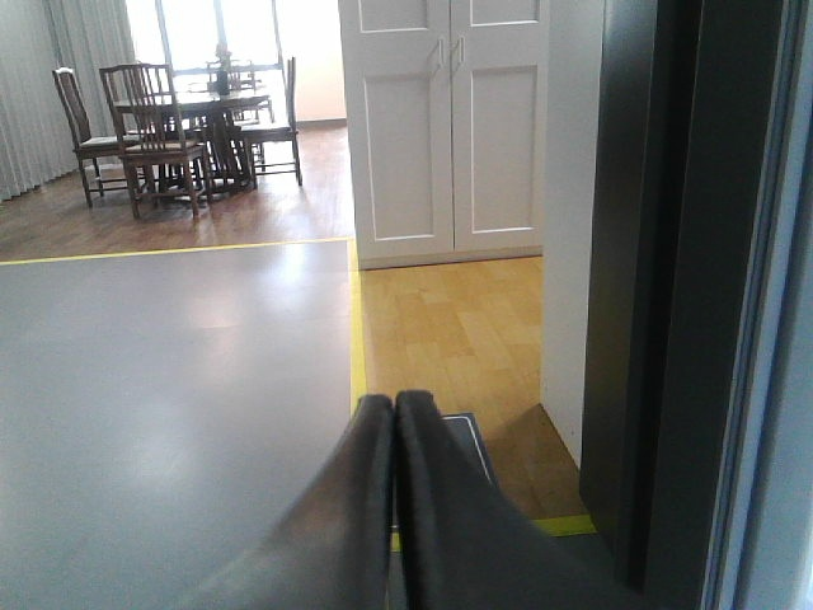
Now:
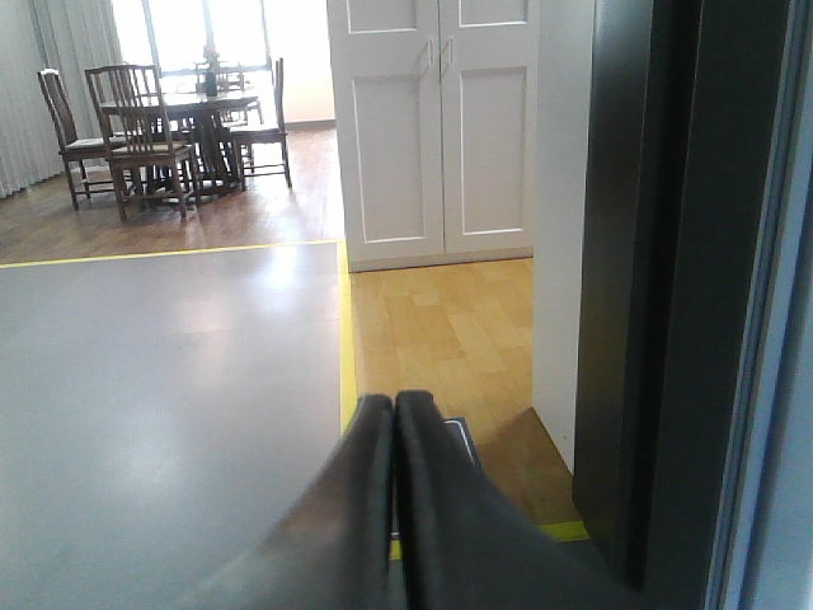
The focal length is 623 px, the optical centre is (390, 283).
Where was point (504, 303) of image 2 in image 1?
[514, 301]
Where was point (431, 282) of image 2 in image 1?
[440, 280]
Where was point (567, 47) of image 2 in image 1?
[577, 47]
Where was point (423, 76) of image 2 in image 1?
[434, 75]
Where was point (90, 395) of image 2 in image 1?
[104, 389]
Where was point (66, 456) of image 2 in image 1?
[81, 449]
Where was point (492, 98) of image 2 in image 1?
[502, 97]
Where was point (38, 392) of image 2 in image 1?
[53, 385]
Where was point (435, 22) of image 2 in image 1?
[445, 21]
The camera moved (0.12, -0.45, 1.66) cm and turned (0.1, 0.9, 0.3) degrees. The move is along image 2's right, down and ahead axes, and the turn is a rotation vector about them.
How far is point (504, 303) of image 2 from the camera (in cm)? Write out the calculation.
In image 1: (514, 301)
Lens distortion: small
Without the rotation = (514, 301) rotated by (-0.1, -0.9, -0.3) degrees = (504, 301)
Shift in y = 301 - 303 = -2 px, too small to triangulate
Depth ≈ 229.7 cm
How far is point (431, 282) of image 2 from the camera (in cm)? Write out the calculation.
In image 1: (440, 280)
Lens distortion: small
Without the rotation = (440, 280) rotated by (-0.1, -0.9, -0.3) degrees = (430, 281)
Shift in x = 430 - 431 = -1 px, too small to triangulate
Depth ≈ 253.0 cm
